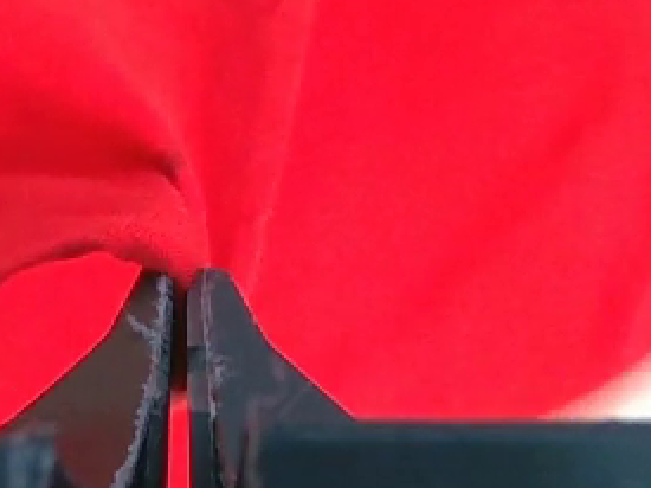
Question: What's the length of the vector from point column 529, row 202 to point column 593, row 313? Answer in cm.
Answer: ~7.0 cm.

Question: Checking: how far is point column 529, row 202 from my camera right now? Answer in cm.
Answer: ~46.3 cm.

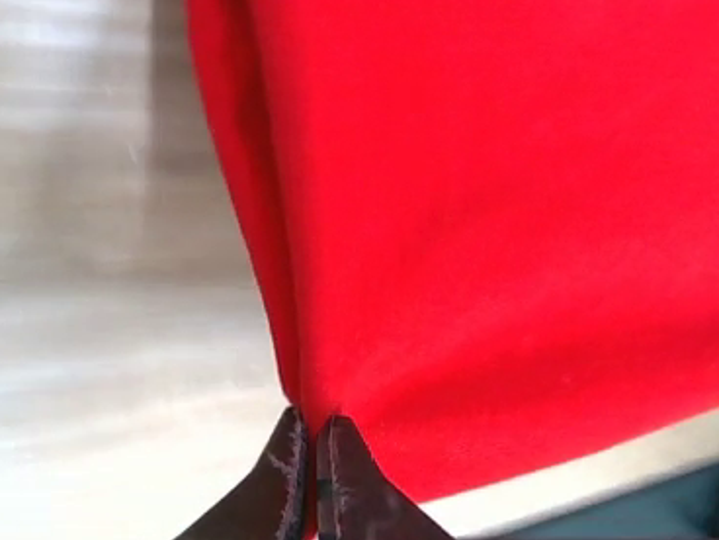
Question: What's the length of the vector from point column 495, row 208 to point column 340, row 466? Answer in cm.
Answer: ~11.4 cm.

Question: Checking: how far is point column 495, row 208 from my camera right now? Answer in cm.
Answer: ~20.8 cm.

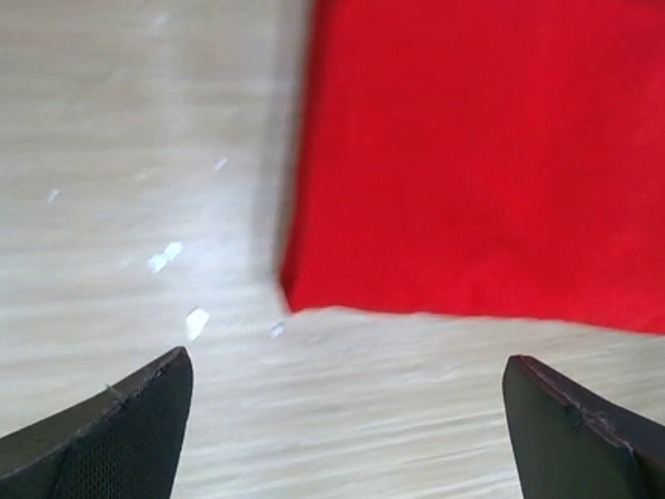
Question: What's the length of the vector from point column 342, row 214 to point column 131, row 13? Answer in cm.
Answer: ~13.8 cm.

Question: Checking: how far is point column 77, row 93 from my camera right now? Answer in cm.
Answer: ~28.9 cm.

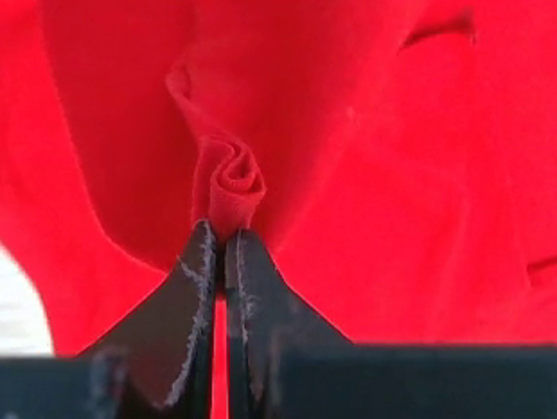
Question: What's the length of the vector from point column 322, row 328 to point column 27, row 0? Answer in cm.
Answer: ~26.3 cm.

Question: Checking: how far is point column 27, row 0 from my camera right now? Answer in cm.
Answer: ~30.3 cm.

